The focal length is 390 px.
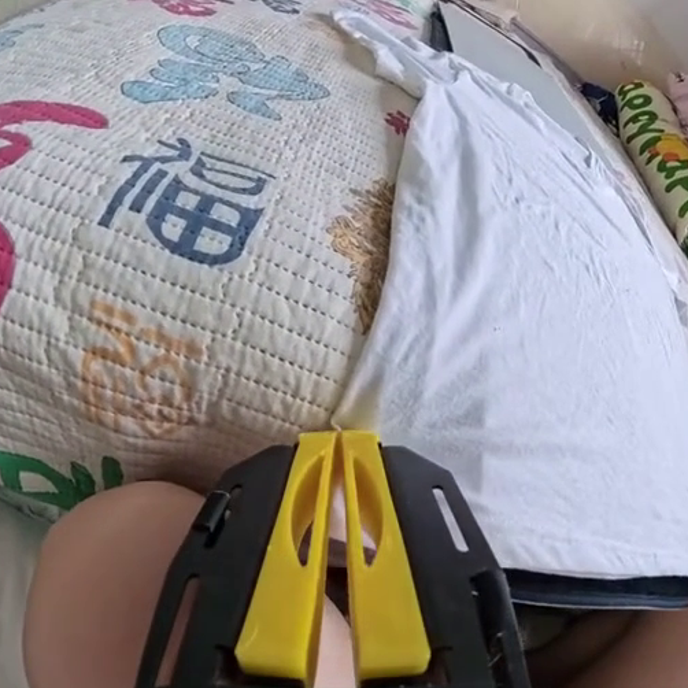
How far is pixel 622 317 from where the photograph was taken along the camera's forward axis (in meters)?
0.504

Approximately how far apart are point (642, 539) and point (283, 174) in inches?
20.91

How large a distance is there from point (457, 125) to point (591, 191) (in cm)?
37.9

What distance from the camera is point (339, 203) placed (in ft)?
1.149

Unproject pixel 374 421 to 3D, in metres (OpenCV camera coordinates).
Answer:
(0.021, 0.051, 0.251)

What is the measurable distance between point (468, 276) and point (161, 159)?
0.283 metres

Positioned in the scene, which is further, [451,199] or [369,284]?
[451,199]

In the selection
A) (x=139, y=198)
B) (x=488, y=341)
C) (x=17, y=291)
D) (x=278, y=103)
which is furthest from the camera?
(x=278, y=103)

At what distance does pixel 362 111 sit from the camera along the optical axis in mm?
460

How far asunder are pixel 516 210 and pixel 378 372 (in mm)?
345

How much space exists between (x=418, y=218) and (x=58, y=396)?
340 mm

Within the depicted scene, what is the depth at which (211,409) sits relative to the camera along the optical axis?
25.6 centimetres

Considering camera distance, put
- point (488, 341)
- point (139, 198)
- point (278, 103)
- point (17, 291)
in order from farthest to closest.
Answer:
point (278, 103)
point (488, 341)
point (139, 198)
point (17, 291)

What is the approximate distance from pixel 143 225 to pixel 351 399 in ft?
0.624

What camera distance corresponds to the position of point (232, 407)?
25.8 centimetres

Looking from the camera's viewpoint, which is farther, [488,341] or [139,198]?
[488,341]

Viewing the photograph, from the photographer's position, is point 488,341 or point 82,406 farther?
point 488,341

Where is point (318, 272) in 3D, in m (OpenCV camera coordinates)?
(-0.018, -0.054, 0.288)

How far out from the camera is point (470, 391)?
0.293 metres

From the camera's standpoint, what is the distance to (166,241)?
24.8 centimetres

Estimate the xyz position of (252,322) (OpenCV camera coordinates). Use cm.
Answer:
(-6.0, -1.5, 25.4)

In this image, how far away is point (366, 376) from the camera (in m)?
0.262

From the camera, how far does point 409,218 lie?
14.14 inches
